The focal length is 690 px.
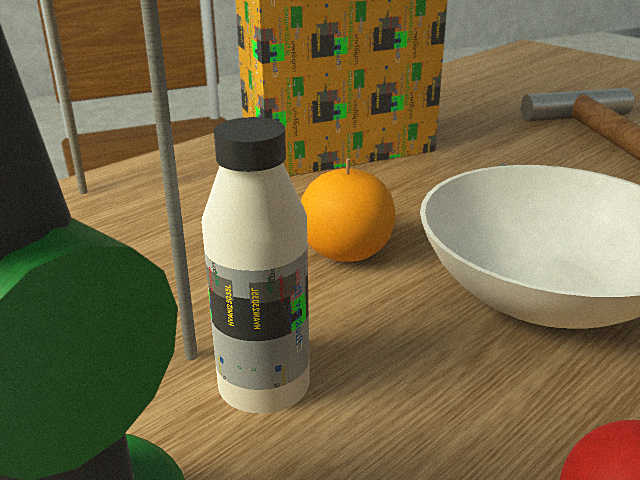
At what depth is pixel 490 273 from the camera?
0.355m

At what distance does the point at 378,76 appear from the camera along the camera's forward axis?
57.3 cm

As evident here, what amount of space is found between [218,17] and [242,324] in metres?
3.703

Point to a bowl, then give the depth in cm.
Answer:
[541,242], 46.8 cm

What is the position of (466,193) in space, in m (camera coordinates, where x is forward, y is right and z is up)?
(0.465, 0.098, 0.031)

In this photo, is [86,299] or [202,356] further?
[202,356]

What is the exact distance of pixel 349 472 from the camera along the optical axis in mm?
305

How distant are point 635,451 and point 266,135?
0.182 meters

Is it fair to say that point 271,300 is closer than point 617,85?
Yes

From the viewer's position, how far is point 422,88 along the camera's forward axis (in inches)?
23.41

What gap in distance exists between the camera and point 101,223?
51.2cm

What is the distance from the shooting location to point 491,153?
627 millimetres

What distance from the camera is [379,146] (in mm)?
605

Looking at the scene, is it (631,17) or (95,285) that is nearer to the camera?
(95,285)

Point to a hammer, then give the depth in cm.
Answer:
(590, 113), 66.3 cm

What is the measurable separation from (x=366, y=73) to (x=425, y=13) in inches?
2.67

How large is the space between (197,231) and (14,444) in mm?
331

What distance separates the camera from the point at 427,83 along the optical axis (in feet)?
1.950

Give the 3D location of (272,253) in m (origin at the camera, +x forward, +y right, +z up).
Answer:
(0.295, -0.020, -0.006)
